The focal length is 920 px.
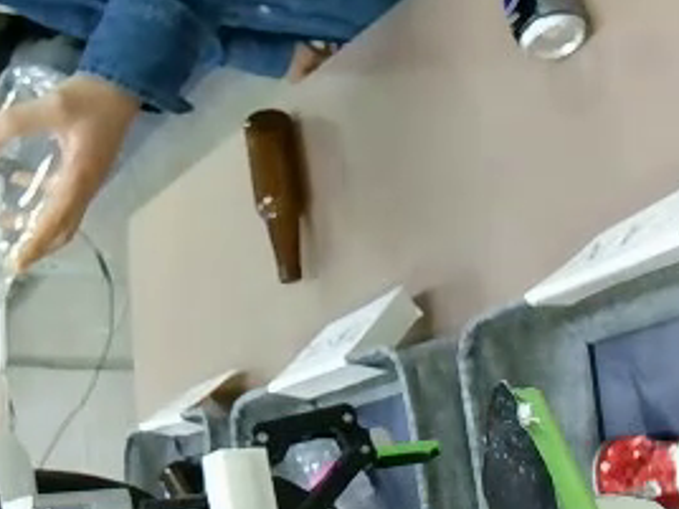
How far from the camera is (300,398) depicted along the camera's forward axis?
0.854 m

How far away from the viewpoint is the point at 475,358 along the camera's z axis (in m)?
0.630

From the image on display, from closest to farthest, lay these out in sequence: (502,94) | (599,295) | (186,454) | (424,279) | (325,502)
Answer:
(325,502) < (599,295) < (502,94) < (424,279) < (186,454)

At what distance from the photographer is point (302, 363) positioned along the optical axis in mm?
834

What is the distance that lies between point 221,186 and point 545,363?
0.617 metres

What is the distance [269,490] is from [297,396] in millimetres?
489

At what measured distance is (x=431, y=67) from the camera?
2.719 feet

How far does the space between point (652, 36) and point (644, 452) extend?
284 mm

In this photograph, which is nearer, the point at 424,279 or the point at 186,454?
the point at 424,279

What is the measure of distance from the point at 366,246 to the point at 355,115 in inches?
5.35

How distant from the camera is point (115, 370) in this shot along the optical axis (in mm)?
3009

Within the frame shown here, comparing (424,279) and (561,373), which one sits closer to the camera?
(561,373)

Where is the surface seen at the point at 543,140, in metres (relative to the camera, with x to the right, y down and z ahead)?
(0.161, -0.088, 0.712)

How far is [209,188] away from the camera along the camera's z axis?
1.200m

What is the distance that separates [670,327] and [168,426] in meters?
0.637

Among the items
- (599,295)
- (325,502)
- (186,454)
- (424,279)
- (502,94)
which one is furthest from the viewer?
(186,454)

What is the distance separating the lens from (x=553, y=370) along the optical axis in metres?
0.657

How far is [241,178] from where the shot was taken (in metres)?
1.119

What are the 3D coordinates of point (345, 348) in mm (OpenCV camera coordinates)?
(6, 78, 772)

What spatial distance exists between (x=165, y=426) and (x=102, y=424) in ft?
6.539

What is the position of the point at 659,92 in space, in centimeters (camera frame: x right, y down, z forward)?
(22.8, -11.0, 62.0)

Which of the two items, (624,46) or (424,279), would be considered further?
(424,279)

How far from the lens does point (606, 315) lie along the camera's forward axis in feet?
2.058
